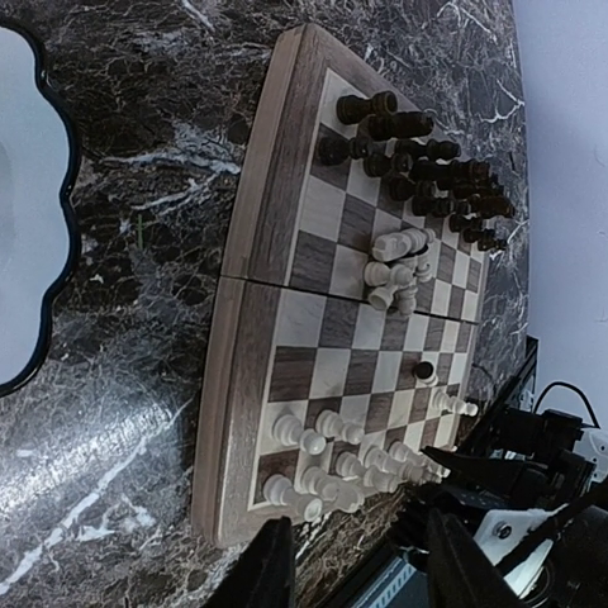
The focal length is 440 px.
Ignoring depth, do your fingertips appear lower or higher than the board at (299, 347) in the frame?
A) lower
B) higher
A)

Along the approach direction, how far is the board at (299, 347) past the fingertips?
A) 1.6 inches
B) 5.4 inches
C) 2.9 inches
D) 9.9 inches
B)

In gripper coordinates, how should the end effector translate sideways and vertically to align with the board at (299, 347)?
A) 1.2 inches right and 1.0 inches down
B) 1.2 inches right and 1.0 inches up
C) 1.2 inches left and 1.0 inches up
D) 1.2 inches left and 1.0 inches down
D)

